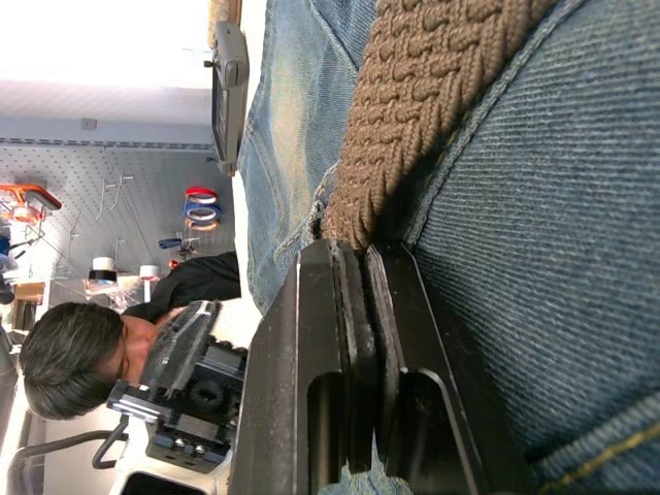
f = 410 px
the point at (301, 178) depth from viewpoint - 23.1 cm
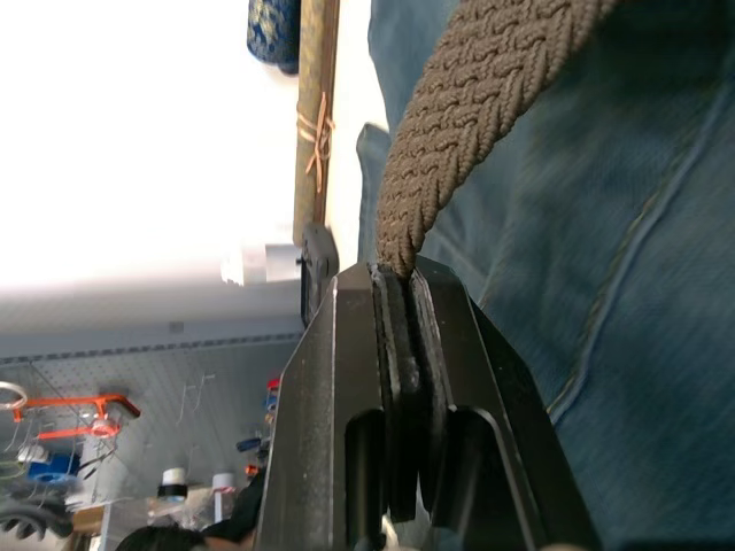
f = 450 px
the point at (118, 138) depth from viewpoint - 65.0 cm
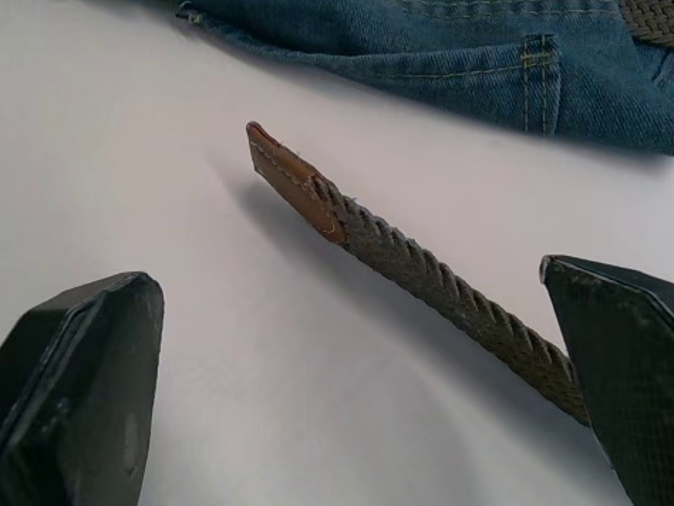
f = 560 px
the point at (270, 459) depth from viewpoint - 11.9 cm
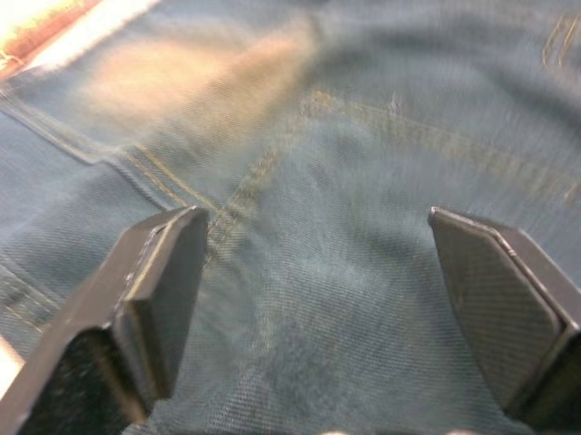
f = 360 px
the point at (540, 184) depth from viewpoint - 12.0 cm
